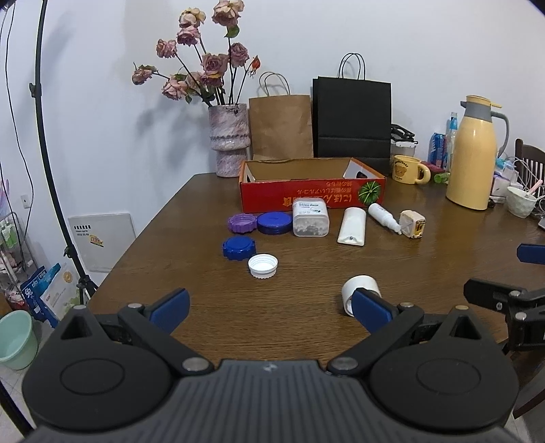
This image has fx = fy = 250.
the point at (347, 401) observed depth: 2 in.
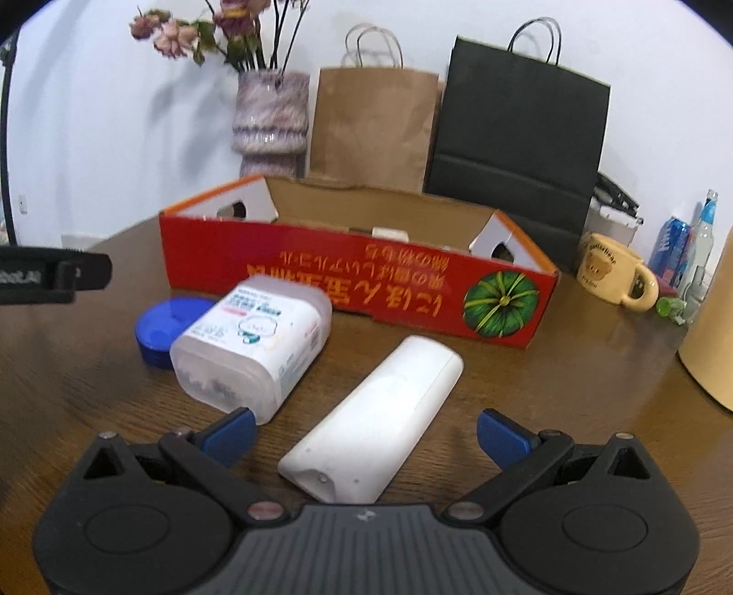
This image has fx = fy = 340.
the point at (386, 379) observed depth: 7 in.
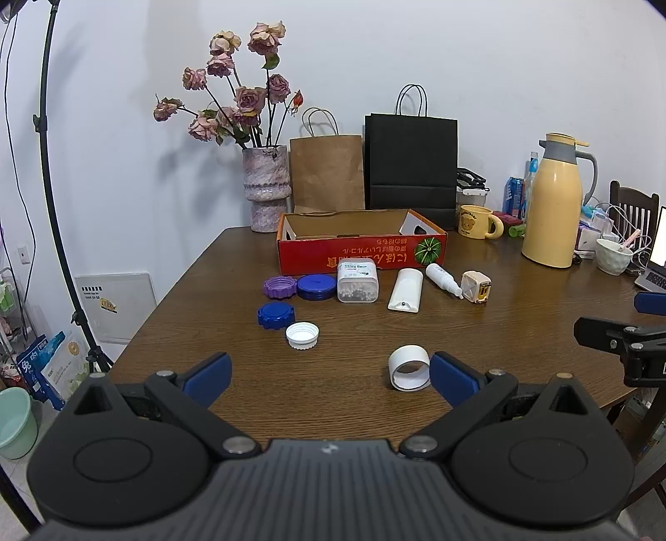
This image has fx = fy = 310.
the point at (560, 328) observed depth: 15 in.
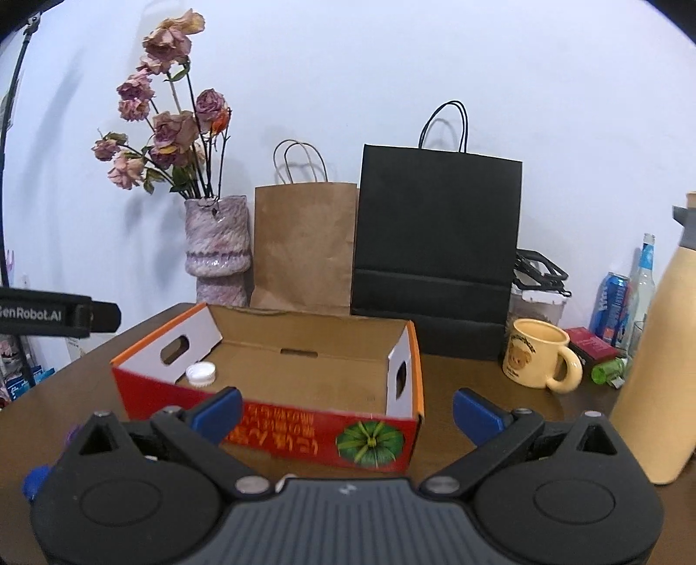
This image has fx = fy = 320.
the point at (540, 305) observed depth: 18 in.
